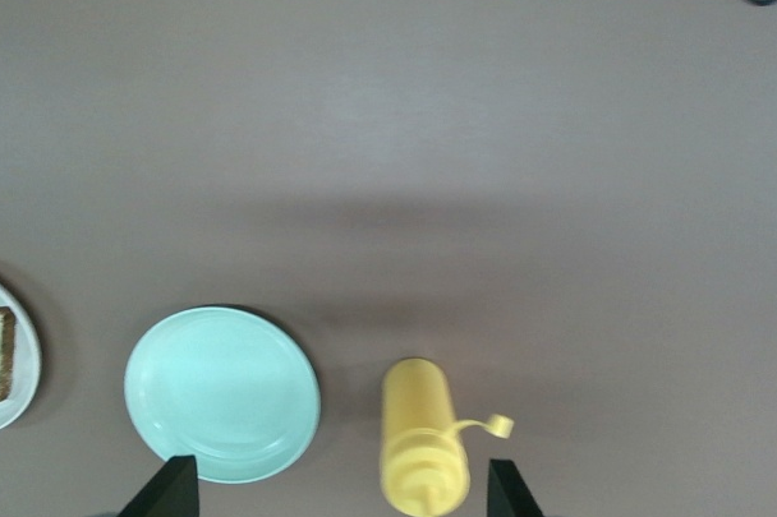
left or right of the jaws: the mint plate at 221,392
=> left
To grab the bottle at 421,449, do I steer left or right?
=> right
how far forward along the approach axis is the bottle at 421,449 relative to the finger tips
In cm, please. Just the number.
=> 18.2
How far does the TCP still need to travel forward to reach the level of the mint plate at 221,392? In cm, please. Just the number.
=> 35.0
